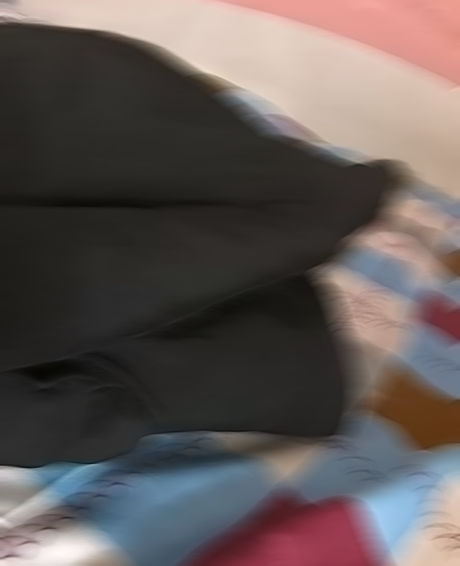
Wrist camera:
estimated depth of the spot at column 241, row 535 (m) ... 0.142
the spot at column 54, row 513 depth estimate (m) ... 0.129
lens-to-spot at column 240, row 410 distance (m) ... 0.162
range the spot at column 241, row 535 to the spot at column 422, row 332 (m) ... 0.246
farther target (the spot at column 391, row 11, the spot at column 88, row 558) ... spot at column 391, row 11
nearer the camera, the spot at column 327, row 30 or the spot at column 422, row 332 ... spot at column 422, row 332
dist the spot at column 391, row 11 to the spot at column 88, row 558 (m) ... 0.730
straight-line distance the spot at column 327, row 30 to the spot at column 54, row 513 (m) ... 0.720
